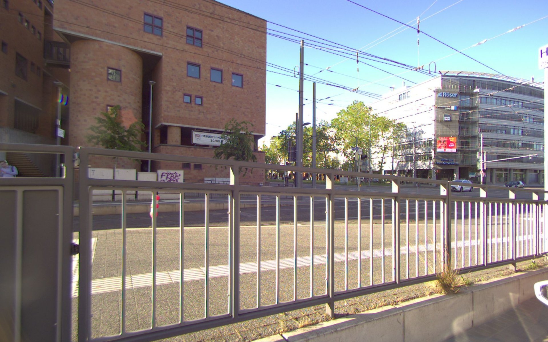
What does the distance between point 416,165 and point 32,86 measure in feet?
243

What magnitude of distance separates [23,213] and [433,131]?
2915 inches

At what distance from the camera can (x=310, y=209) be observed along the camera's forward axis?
1149 centimetres

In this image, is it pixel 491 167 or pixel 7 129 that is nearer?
pixel 7 129

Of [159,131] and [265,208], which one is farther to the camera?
[159,131]

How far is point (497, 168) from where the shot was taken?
69.3 meters

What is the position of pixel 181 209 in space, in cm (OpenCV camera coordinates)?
(-364, 135, 1086)

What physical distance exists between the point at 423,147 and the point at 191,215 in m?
71.4

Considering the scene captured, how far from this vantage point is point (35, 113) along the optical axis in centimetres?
3291

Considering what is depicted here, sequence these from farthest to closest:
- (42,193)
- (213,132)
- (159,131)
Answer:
(159,131) → (213,132) → (42,193)

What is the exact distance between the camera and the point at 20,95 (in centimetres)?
2790

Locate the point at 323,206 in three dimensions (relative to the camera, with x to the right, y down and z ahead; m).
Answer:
(2.09, 1.43, 12.47)

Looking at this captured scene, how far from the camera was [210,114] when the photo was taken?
1211 inches

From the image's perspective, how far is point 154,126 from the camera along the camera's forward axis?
100ft

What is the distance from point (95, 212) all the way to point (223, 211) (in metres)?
4.31

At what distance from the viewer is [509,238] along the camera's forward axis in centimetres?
540

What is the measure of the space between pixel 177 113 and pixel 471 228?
2751cm

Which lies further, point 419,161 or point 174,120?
point 419,161

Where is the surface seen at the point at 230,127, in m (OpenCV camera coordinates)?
(-4.21, -4.10, 26.11)

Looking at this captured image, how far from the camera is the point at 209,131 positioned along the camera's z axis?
3095 cm

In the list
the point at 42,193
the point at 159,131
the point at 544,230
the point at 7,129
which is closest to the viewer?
the point at 544,230

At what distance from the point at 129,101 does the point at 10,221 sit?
2148cm

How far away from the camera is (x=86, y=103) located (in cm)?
2480
